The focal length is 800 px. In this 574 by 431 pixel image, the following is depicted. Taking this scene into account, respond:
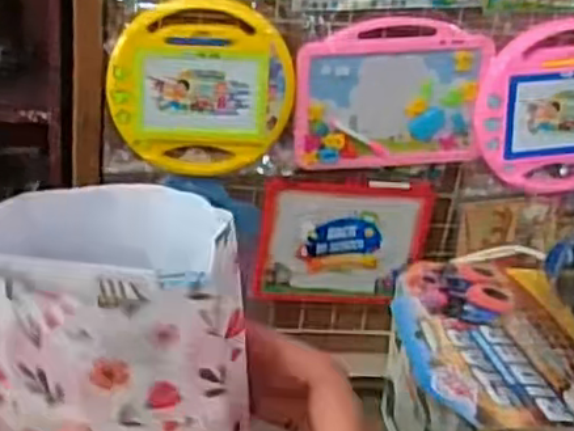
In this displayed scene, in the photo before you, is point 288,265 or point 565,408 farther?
point 288,265

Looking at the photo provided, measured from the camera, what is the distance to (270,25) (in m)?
1.171

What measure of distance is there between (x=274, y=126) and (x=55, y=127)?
13.98 inches

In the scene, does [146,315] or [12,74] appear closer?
[146,315]

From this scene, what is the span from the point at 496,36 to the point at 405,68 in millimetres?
138

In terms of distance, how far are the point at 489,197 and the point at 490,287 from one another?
2.922 feet

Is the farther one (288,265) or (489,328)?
(288,265)

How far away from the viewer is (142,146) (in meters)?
1.245

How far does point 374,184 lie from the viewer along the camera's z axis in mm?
1342

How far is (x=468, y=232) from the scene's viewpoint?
1377 millimetres

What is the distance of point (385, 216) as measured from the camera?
4.515 feet

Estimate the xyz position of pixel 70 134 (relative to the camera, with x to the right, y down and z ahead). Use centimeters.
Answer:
(-34.8, -13.0, 125.5)

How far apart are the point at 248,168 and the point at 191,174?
9.1 centimetres

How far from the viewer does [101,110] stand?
1227 mm

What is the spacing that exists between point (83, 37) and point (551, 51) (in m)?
0.702

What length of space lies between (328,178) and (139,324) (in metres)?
1.076

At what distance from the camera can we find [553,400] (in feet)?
1.283

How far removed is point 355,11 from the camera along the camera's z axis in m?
1.184

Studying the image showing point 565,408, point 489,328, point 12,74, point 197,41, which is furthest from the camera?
point 12,74

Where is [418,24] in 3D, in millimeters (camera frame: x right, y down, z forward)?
(194, -287, 1212)

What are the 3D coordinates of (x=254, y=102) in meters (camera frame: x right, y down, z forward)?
(-0.050, -0.172, 1.218)

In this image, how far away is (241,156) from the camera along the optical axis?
1.276 metres

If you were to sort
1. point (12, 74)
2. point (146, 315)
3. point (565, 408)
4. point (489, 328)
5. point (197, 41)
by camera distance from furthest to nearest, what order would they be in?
point (12, 74) > point (197, 41) > point (489, 328) > point (565, 408) > point (146, 315)
